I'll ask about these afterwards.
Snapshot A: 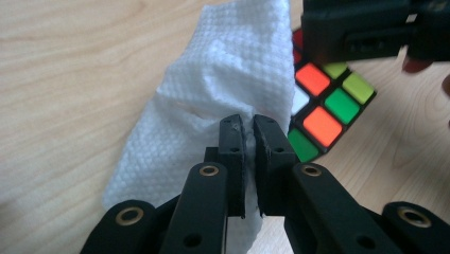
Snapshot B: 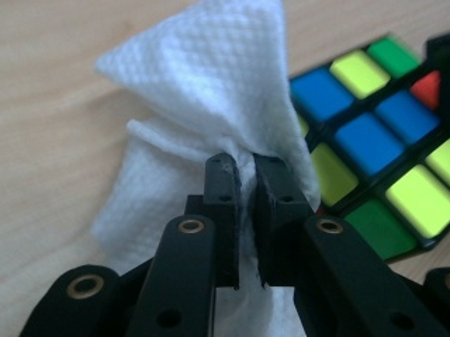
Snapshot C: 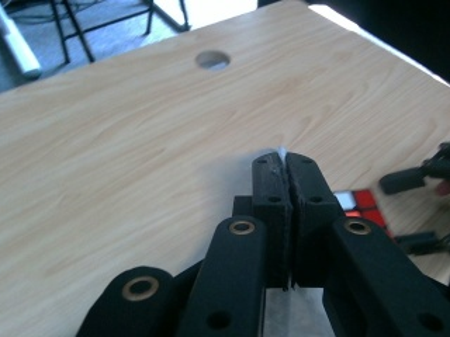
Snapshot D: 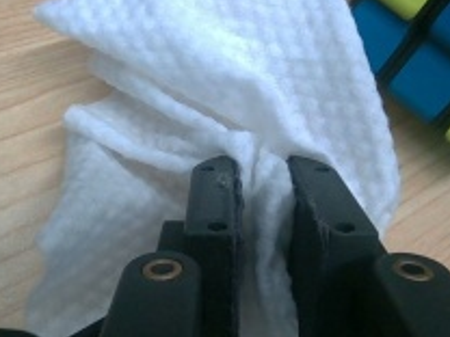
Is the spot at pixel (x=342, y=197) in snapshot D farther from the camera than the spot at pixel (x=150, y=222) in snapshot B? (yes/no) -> No
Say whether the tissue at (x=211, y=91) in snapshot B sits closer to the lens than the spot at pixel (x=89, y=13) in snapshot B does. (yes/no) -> Yes
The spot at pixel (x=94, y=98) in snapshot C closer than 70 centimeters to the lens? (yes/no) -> Yes
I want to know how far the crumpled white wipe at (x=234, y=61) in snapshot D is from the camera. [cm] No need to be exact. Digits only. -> 9
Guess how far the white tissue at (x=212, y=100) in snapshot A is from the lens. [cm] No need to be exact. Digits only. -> 8
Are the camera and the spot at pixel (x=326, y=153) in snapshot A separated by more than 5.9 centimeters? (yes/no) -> Yes
